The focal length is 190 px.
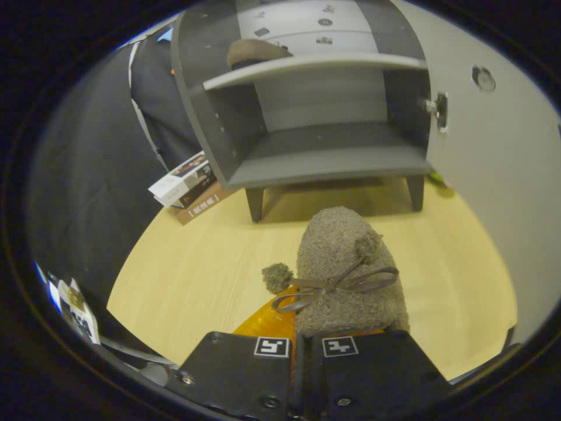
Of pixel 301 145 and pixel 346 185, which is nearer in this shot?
pixel 301 145

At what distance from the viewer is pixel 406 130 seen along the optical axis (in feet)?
1.000

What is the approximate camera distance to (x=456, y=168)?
0.152 m

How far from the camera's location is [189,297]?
0.284 metres

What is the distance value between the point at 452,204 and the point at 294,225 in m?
0.381

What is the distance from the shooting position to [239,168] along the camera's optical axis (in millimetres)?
350

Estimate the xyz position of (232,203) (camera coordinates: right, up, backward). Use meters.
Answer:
(-0.129, 0.021, -0.501)

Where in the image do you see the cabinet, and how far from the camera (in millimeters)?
(310, 158), 318 millimeters

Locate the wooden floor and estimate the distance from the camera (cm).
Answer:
[187,275], 32.8 cm

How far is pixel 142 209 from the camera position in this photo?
81.7 cm

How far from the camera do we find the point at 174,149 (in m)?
0.809

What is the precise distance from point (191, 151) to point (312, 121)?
0.611 meters

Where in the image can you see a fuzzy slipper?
(342, 268)

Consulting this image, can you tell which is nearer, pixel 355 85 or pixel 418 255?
pixel 418 255

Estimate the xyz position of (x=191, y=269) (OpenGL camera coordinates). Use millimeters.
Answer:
(-182, -132, -339)

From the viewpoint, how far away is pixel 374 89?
343 millimetres

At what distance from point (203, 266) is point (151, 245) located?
0.790 feet

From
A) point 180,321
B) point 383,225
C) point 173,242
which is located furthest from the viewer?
point 173,242

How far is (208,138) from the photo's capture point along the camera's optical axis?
262 millimetres

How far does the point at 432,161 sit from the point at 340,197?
23.1 cm
